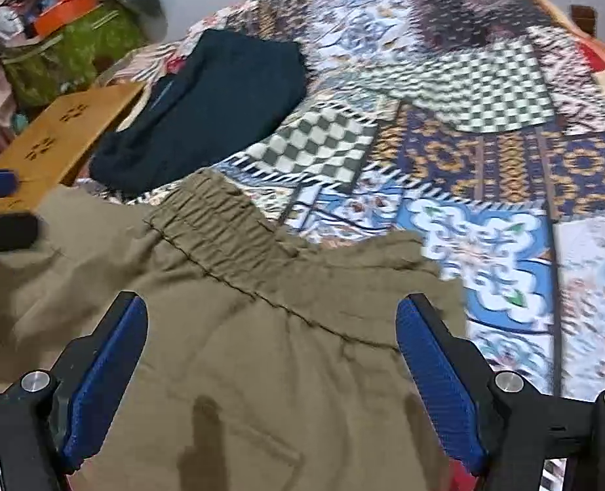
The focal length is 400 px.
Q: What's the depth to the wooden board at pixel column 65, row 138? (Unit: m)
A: 0.72 m.
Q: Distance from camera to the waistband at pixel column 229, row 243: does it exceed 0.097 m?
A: Yes.
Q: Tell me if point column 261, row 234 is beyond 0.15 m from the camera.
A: Yes.
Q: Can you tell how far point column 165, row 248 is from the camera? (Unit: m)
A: 0.22 m.
